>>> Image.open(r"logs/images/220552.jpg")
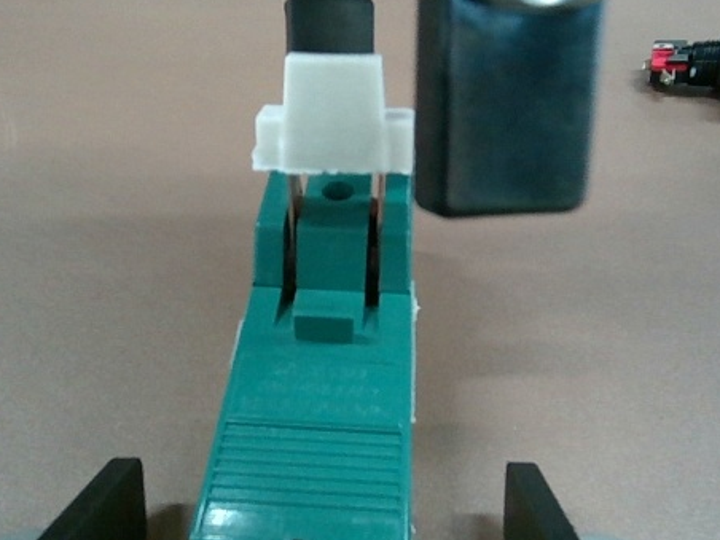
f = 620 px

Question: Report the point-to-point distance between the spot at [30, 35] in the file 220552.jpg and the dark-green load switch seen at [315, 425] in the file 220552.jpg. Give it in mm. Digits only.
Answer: 333

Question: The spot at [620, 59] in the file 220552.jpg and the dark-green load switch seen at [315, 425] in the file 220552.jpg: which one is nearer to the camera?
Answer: dark-green load switch seen at [315, 425] in the file 220552.jpg

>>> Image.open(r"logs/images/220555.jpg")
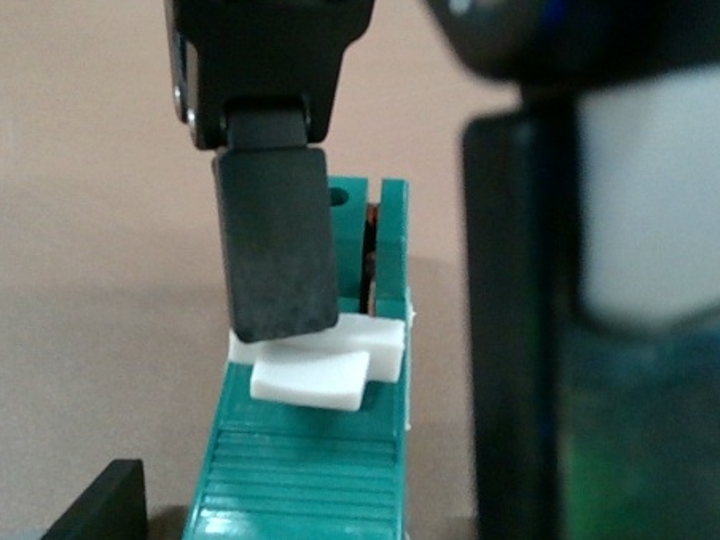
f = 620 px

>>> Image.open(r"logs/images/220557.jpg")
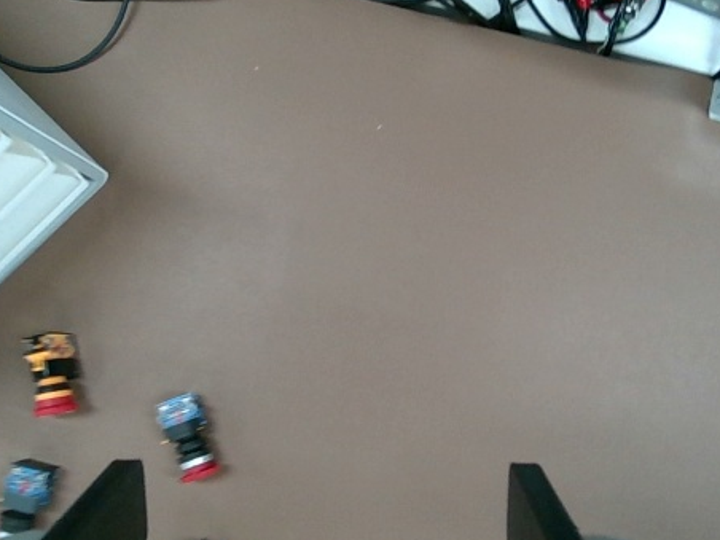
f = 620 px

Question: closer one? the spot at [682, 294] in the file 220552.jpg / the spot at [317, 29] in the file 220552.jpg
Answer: spot at [317, 29] in the file 220552.jpg

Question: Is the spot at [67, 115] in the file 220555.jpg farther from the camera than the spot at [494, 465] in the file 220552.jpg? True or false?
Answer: True

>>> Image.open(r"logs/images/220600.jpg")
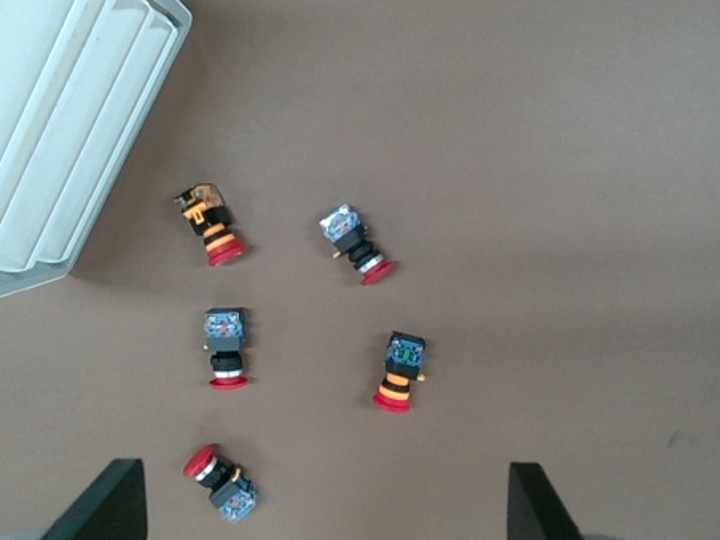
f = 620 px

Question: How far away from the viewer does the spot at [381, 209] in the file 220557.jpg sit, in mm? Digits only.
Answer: 617

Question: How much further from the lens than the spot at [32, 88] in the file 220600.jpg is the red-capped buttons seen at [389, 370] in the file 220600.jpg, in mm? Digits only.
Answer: 215

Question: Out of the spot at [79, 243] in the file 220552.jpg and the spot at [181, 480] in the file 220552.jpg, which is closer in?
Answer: spot at [181, 480] in the file 220552.jpg

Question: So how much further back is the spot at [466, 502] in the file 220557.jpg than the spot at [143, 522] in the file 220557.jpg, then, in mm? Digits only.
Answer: 439

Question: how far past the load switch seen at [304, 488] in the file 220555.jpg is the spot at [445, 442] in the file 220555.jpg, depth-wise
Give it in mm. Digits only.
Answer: 42

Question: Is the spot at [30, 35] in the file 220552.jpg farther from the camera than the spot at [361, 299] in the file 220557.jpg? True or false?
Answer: False

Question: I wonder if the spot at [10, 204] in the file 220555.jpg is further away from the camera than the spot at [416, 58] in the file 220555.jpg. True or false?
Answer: False

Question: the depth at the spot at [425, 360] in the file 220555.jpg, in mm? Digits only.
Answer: 190

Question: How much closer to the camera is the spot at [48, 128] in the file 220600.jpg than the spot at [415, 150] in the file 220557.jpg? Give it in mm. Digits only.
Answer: 182

